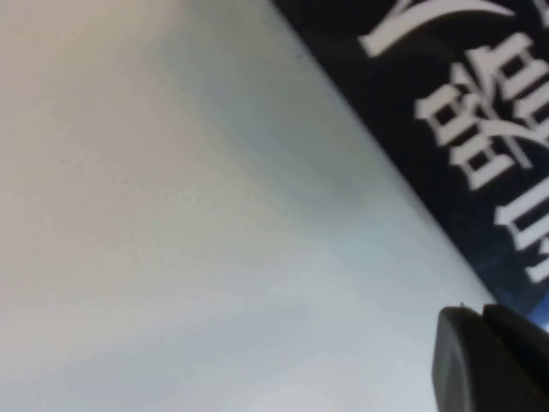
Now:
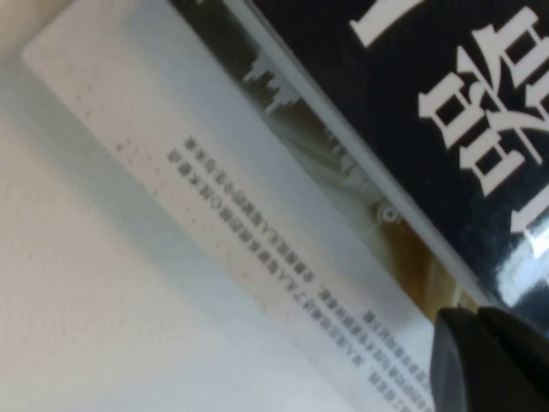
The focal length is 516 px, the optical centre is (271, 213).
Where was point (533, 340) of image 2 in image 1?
on the gripper
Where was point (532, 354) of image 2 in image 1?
on the gripper
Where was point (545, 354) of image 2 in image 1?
on the gripper
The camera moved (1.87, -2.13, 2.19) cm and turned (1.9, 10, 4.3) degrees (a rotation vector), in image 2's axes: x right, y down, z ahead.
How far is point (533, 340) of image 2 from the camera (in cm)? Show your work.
Match in image 1: it moves with the camera, so can't triangulate
Depth by eye ≈ 9.4 cm
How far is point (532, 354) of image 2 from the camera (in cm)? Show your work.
Match in image 1: it moves with the camera, so can't triangulate
Depth by eye ≈ 9.1 cm
